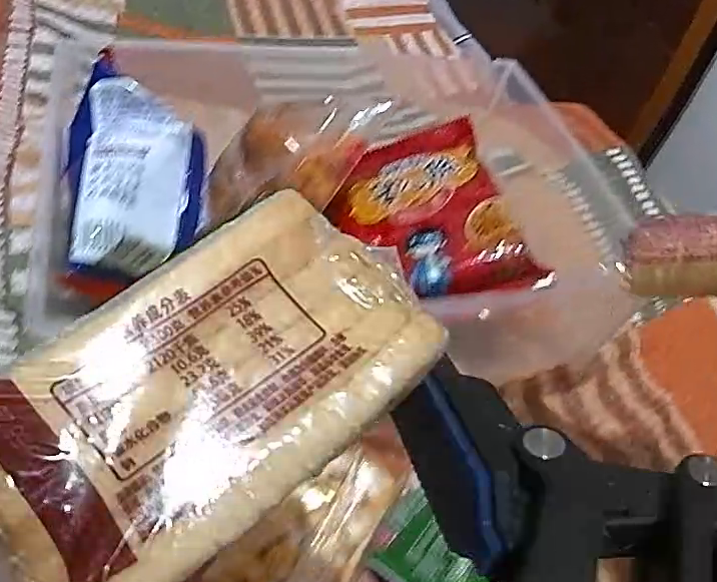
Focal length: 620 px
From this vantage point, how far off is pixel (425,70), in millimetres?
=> 314 millimetres or so.
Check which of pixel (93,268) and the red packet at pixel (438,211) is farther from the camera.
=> My answer is the red packet at pixel (438,211).
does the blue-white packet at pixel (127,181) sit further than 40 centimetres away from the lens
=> Nope.
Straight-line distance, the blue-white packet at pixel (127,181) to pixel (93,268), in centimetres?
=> Somewhere around 3.8 centimetres.
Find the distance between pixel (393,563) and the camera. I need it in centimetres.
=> Estimated at 20.9 centimetres.
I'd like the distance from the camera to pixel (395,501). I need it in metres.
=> The camera is 0.212 metres from pixel (395,501).
